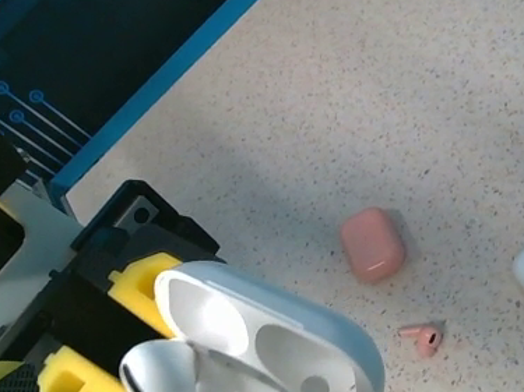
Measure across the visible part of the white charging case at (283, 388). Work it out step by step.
Actual size ≈ 4.0 cm
Edges: (197, 388), (383, 388)
Apparent size = 383 - 197 = 186 px
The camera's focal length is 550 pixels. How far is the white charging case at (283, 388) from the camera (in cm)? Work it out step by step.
Distance = focal length * actual size / apparent size = 550 * 4.0 / 186 = 11.8 cm
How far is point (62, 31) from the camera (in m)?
0.699
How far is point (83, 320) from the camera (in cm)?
16.8
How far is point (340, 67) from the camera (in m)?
0.584
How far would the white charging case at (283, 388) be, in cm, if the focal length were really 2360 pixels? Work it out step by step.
Distance = focal length * actual size / apparent size = 2360 * 4.0 / 186 = 50.8 cm
